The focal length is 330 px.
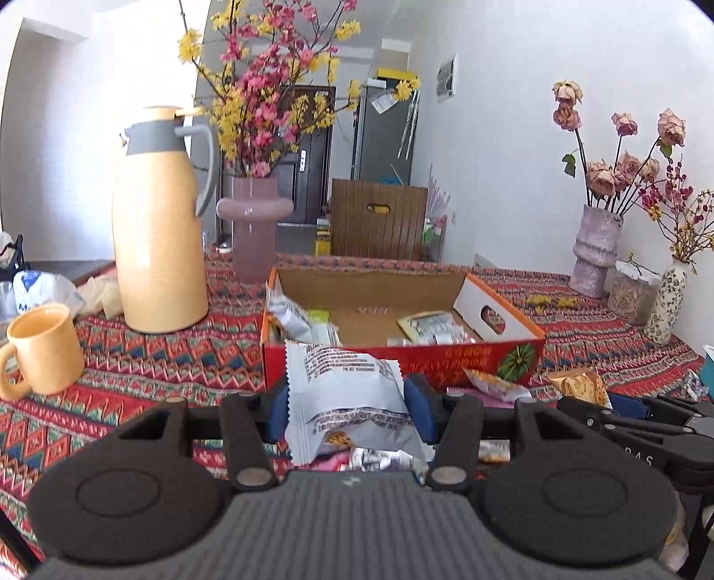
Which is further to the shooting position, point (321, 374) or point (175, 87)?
point (175, 87)

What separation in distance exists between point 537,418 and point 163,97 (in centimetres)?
311.5

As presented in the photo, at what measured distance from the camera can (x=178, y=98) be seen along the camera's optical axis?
212.5 cm

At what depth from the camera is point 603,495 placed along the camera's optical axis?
0.138ft

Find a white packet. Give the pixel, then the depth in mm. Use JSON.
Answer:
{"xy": [346, 393], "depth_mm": 122}

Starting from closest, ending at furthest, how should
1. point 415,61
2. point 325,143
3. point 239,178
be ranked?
point 239,178 < point 415,61 < point 325,143

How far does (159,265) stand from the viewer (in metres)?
0.382

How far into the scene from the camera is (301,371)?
0.420 feet

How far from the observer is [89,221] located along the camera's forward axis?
2384mm

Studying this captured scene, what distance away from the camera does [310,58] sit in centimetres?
46.6

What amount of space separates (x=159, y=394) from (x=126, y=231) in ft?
0.700

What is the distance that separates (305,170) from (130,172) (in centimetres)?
458.5

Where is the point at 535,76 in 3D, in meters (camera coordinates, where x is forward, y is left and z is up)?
(1.051, -0.796, 0.963)

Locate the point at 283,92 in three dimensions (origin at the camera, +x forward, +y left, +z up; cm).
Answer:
(45.6, 11.1, 33.1)

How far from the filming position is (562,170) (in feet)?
3.312

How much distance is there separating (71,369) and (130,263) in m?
0.161

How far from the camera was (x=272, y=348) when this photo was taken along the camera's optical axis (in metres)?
0.294

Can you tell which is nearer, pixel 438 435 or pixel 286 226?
pixel 438 435
